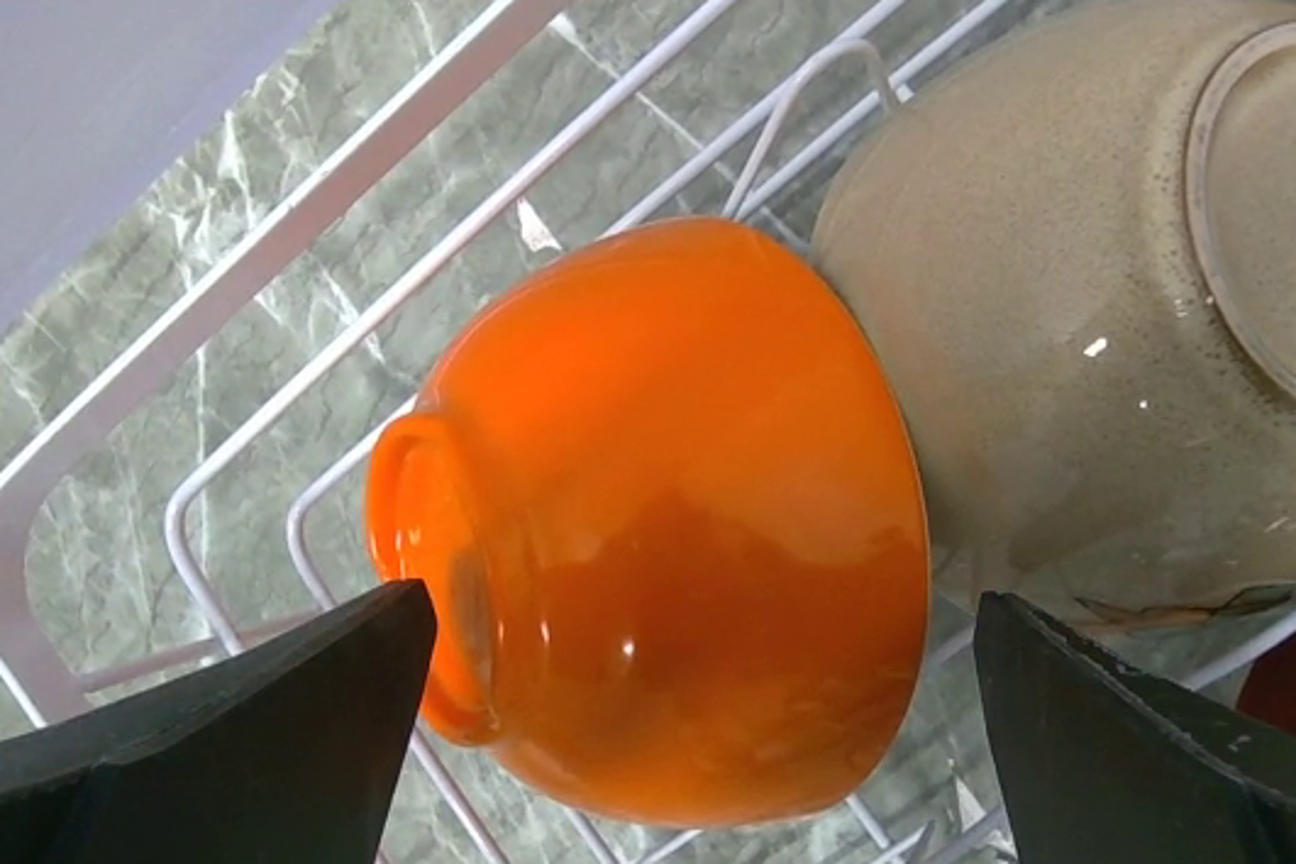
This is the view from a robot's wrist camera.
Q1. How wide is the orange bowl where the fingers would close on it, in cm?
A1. 7.9

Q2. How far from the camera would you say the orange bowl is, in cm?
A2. 13.7

